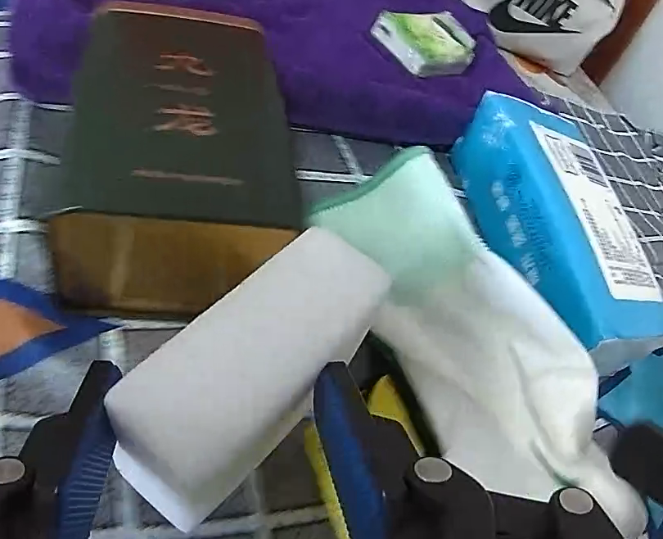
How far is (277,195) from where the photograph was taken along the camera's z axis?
0.150 meters

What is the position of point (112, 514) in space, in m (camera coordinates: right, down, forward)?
(-0.063, 0.077, 0.131)

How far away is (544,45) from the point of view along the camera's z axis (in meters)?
0.497

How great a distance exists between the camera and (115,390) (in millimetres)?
99

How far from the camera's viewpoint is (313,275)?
13.3 centimetres

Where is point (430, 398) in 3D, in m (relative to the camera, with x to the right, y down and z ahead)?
(0.035, 0.044, 0.168)

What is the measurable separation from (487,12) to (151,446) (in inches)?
19.88

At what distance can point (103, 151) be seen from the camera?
13.2 cm

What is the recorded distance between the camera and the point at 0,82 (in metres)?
0.199

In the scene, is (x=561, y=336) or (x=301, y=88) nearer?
(x=561, y=336)

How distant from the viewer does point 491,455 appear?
0.152m

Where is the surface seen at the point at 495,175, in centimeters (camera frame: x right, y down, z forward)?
(9.5, -5.1, 27.2)

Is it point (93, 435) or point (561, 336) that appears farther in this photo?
point (561, 336)

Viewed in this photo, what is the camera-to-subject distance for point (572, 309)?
0.714 feet

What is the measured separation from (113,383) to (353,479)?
2.24 inches

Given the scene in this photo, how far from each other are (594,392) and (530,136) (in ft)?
0.492

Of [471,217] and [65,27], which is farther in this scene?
[471,217]

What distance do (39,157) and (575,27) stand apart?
22.12 inches

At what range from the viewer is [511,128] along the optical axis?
0.261 metres

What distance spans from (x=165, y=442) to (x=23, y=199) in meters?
0.136

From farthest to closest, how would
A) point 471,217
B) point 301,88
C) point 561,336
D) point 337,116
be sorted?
point 471,217
point 337,116
point 301,88
point 561,336

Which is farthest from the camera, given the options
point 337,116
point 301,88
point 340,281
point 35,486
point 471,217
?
point 471,217

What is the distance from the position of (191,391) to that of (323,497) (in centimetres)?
8.8
